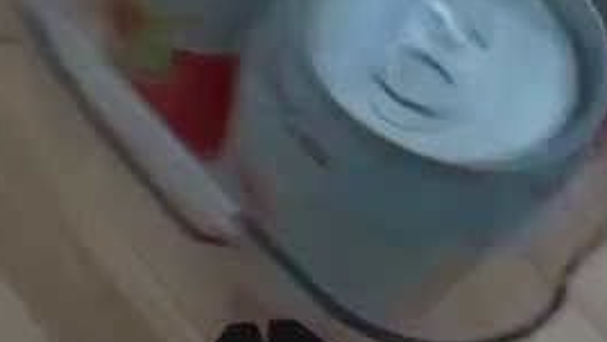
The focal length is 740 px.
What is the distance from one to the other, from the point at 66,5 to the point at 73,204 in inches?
3.34

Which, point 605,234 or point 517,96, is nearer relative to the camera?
point 517,96

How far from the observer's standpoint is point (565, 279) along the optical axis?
26.2 centimetres

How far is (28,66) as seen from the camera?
25.7cm

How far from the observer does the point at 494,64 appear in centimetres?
13.2

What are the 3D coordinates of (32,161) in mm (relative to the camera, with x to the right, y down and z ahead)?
(-92, -3, 239)

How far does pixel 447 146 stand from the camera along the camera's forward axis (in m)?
0.121

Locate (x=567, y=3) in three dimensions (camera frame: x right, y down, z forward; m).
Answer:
(0.048, -0.031, 0.150)

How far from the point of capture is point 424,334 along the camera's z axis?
241 mm

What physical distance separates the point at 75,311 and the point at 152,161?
0.189 feet

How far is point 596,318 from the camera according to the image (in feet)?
0.846

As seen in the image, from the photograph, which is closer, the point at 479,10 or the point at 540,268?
the point at 479,10

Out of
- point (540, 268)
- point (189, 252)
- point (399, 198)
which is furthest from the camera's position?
point (540, 268)

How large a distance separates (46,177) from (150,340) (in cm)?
6.6

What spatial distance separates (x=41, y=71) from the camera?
10.14 inches

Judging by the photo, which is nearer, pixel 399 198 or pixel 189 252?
pixel 399 198

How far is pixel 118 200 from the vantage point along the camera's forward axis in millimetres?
239

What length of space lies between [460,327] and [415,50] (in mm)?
140

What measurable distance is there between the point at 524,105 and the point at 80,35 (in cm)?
18.6

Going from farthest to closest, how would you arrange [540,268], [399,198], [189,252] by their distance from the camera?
[540,268]
[189,252]
[399,198]

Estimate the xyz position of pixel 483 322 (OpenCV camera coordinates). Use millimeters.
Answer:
(56, 49, 248)

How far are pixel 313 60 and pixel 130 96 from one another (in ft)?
0.480

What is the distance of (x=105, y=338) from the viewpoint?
0.216 m
